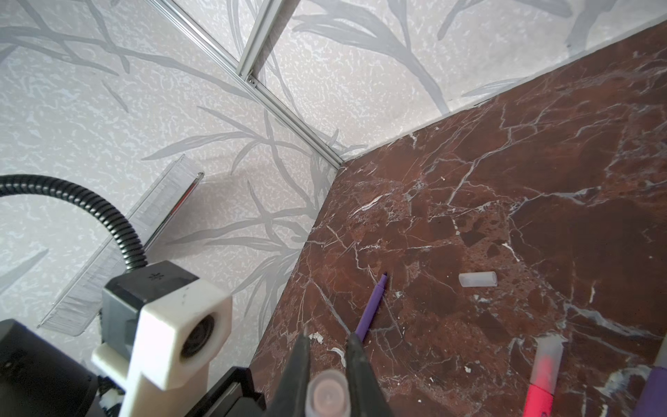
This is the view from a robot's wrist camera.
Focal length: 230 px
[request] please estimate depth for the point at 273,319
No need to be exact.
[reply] approximately 60 centimeters
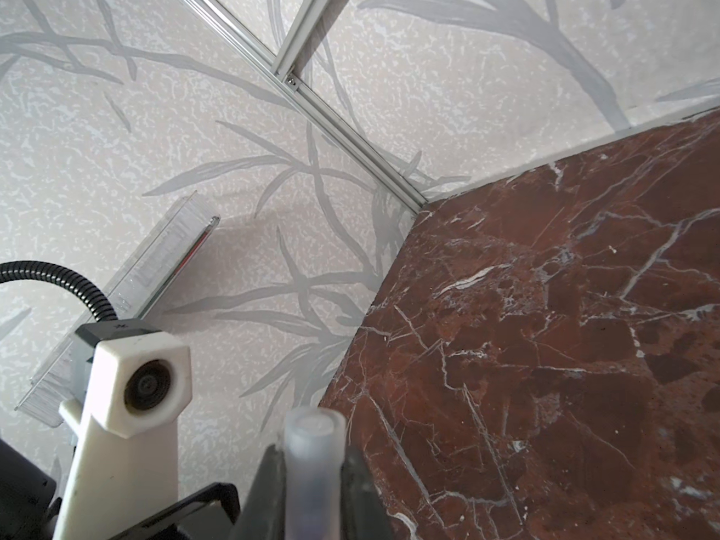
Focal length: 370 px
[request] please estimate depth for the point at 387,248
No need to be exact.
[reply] approximately 82 centimeters
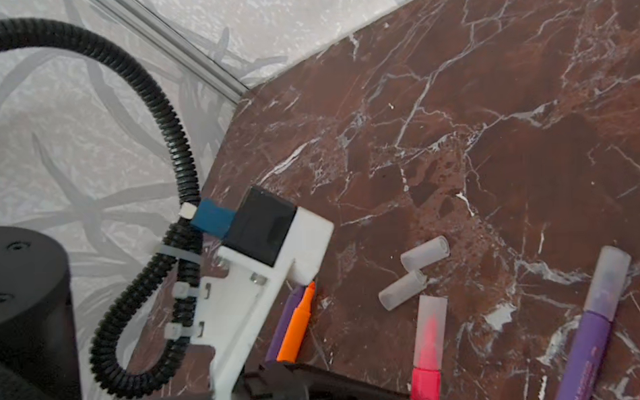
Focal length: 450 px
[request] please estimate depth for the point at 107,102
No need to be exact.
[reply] approximately 76 centimeters
